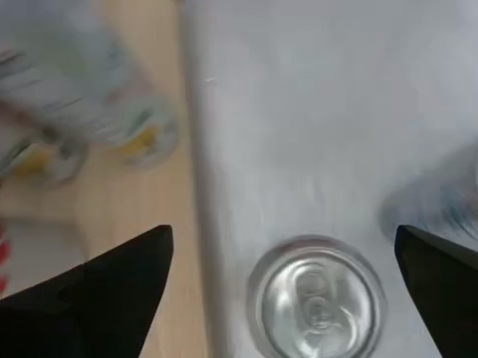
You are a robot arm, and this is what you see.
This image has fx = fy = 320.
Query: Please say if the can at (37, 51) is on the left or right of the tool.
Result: Left.
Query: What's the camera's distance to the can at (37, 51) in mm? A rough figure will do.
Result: 110 millimeters.
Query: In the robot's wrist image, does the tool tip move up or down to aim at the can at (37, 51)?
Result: Up.
